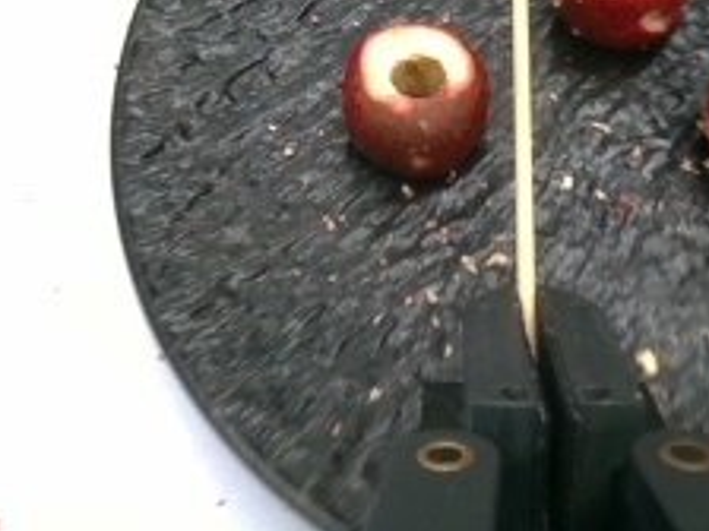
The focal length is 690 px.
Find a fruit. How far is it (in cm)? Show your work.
Location: (416, 77)
Opposite edges: (416, 23), (416, 178)
Span in pixels = 178 - 23 = 155 px
Actual span ~ 3.0 cm
Distance from the camera = focal length * actual span / span in pixels = 690 * 3.0 / 155 = 13.4 cm
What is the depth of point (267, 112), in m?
0.14
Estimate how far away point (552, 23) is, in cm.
15.6
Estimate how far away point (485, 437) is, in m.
0.08
